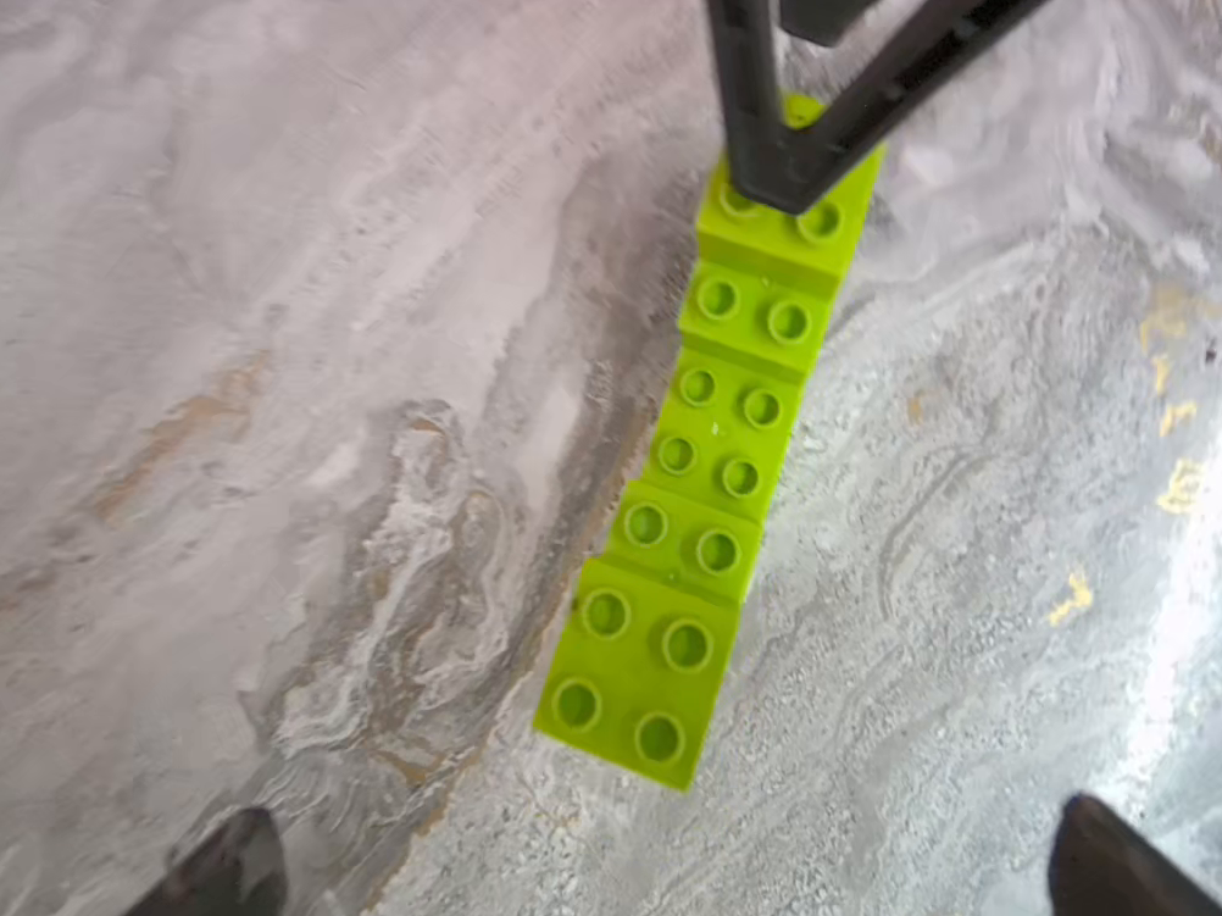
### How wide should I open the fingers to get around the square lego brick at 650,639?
Approx. 0.032 m.

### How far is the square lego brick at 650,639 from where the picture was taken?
Approx. 0.159 m.

